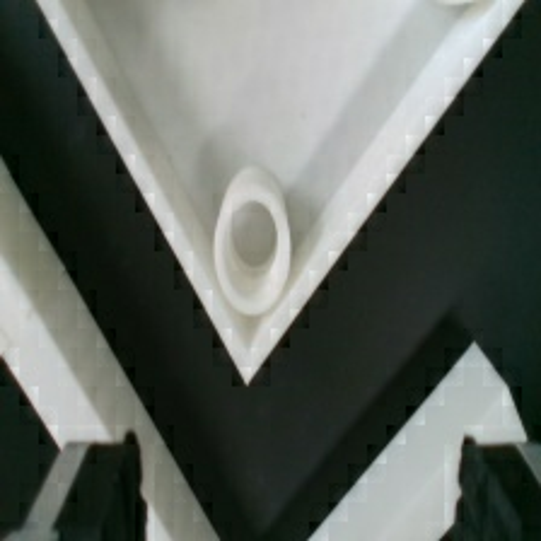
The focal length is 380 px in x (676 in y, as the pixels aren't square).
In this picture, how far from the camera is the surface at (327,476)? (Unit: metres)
0.213 m
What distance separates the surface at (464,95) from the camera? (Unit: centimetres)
18.2 cm
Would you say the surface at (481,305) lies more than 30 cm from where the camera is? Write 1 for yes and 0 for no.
0
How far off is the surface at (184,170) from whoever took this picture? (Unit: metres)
0.181 m
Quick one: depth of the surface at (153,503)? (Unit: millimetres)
182 mm
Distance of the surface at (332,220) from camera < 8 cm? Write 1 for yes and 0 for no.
0
